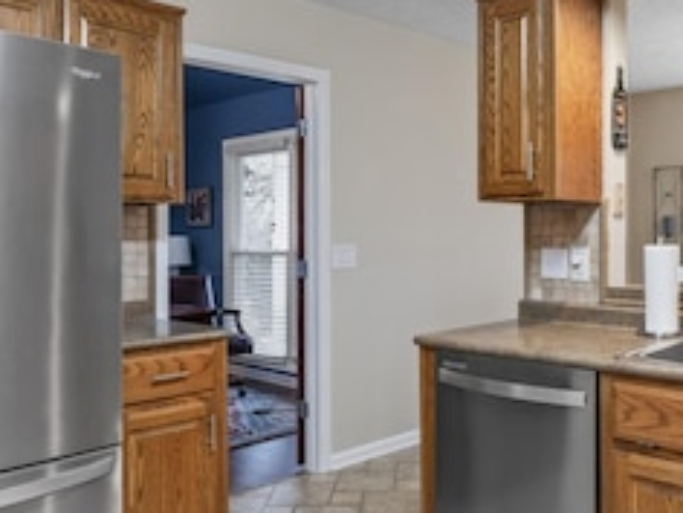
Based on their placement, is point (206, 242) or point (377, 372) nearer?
point (377, 372)

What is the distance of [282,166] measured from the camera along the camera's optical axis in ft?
21.8

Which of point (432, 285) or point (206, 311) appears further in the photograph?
point (206, 311)

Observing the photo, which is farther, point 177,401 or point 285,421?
point 285,421

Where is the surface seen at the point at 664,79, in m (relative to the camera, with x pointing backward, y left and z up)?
(-5.99, -2.76, 1.50)

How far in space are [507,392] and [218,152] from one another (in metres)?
5.33

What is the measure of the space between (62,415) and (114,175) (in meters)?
0.71

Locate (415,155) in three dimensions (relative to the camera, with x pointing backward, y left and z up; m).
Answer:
(-4.56, -0.48, 0.62)

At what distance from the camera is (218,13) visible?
12.2 ft

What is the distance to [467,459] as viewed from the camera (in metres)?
2.45

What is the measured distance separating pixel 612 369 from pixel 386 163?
8.44ft

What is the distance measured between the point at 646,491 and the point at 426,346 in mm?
896

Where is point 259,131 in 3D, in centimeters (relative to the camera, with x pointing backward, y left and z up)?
(-678, 66, 110)

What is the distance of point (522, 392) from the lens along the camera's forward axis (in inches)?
88.1

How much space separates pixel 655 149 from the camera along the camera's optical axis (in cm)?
659

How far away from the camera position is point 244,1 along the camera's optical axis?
12.5ft

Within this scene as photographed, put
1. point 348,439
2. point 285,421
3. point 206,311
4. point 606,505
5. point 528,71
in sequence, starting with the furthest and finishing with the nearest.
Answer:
1. point 206,311
2. point 285,421
3. point 348,439
4. point 528,71
5. point 606,505

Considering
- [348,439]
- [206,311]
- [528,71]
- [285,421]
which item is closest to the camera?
[528,71]

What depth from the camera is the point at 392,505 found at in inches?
140

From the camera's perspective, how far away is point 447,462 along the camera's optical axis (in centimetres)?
252

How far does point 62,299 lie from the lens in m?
2.25

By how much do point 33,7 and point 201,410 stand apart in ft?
4.98

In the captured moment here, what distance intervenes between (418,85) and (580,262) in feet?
6.64
